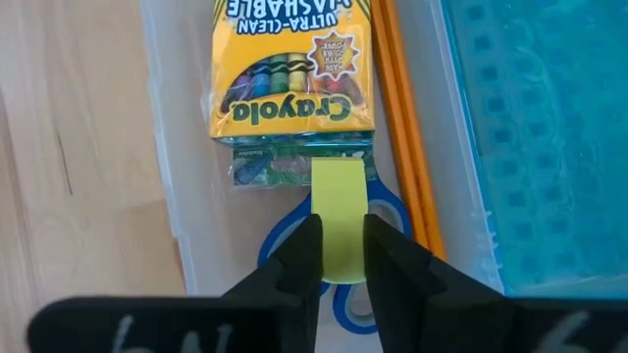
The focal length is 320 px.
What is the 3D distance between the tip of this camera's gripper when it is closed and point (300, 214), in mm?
53

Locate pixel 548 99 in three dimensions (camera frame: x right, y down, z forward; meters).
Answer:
(0.123, -0.041, 0.163)

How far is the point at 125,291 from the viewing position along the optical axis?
0.17 m

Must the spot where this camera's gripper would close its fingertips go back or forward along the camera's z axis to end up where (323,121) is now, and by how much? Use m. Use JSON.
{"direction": "forward", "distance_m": 0.022}

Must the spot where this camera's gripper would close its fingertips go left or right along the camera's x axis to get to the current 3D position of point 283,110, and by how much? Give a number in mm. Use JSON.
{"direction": "left", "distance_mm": 22}

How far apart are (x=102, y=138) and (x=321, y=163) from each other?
5.15 inches

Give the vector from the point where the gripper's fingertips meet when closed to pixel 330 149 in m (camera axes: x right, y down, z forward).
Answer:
(-0.001, -0.032, 0.043)

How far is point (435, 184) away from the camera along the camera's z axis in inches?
6.42

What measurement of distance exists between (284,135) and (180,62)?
8.6 centimetres

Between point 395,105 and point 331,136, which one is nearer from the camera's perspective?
point 331,136

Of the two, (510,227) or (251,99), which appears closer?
(251,99)

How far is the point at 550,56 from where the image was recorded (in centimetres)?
16.3

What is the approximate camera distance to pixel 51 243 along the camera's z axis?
0.565ft

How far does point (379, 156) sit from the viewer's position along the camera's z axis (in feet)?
0.54

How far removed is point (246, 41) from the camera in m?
0.14

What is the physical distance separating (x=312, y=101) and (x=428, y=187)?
0.07m

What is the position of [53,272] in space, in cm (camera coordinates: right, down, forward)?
(-14.1, 5.2, 17.2)

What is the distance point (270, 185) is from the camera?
0.530 ft

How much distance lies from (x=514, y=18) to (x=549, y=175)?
0.277ft

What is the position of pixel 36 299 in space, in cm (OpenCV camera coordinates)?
(-14.9, 6.6, 17.1)

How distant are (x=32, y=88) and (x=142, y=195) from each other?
3.45 inches

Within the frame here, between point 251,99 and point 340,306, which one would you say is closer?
point 251,99

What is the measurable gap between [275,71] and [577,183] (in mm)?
159

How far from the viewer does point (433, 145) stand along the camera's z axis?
16.3 cm

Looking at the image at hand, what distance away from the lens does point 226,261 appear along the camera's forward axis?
0.17 metres
